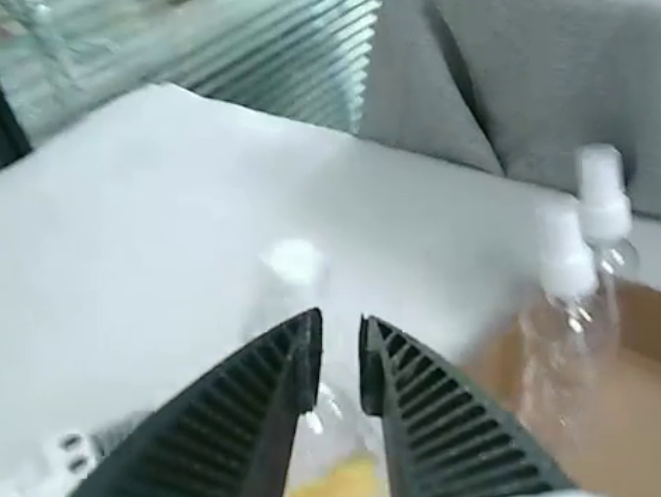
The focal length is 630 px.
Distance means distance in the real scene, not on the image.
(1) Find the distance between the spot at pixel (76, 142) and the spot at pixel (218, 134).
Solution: 157 mm.
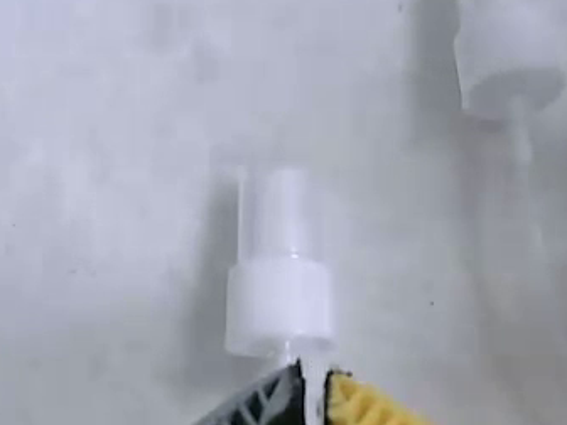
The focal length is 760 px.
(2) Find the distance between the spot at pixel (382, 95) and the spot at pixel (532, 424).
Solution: 85 mm.
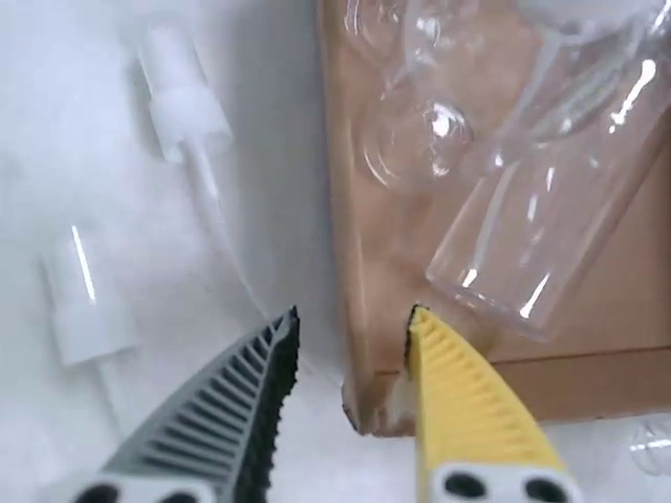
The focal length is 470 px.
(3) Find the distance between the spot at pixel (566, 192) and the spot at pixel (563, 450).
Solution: 93 mm.
